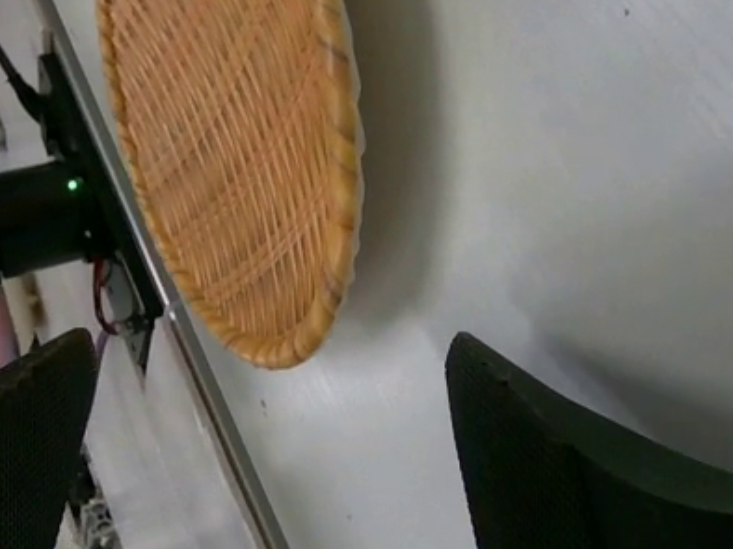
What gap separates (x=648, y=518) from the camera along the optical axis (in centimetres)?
6.6

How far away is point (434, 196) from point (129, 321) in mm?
282

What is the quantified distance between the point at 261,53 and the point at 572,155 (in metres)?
0.10

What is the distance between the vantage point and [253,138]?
21.4cm

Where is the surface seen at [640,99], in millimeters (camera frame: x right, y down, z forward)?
(42, -27, 117)

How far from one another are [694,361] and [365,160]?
0.303ft

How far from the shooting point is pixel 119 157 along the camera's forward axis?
0.39 m

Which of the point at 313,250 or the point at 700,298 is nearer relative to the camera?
the point at 700,298

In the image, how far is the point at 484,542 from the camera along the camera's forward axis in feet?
0.40

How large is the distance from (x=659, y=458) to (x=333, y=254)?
3.55 inches

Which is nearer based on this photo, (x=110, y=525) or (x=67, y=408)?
(x=67, y=408)

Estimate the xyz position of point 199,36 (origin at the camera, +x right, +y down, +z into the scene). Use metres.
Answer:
(-0.054, -0.076, 0.228)

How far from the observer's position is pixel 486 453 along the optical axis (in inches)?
4.68

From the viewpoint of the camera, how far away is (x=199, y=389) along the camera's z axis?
350 mm

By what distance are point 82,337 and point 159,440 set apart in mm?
342

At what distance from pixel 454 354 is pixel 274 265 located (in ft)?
0.28

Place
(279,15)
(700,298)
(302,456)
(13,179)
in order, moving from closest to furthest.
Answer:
1. (700,298)
2. (279,15)
3. (302,456)
4. (13,179)

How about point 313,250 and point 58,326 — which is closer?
point 313,250

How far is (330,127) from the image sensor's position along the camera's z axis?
0.489ft

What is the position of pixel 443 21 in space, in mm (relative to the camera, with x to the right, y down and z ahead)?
(15, -51, 148)

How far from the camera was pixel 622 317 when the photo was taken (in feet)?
0.43

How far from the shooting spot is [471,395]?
0.13m

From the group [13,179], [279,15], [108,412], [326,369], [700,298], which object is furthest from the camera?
[108,412]
